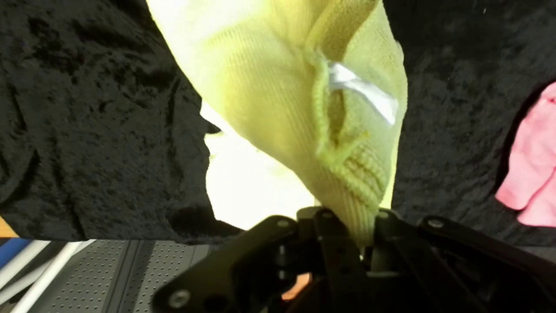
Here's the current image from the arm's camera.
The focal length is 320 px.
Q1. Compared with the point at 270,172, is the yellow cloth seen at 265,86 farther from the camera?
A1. nope

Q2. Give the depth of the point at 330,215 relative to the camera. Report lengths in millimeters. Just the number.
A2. 128

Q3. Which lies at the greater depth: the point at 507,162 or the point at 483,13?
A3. point at 507,162

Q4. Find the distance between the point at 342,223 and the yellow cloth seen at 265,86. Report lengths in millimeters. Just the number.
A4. 69

